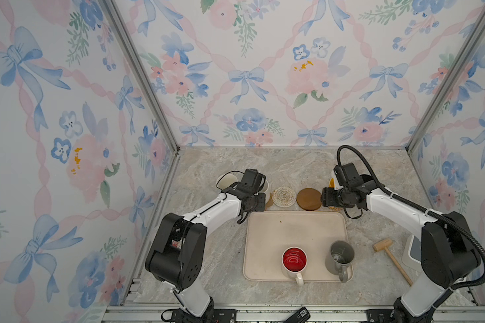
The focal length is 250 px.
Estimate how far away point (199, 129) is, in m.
1.188
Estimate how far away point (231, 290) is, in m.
0.819
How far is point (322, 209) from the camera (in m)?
1.018
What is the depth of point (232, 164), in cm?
116.6
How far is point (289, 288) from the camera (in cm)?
82.0
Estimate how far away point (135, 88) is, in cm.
94.1
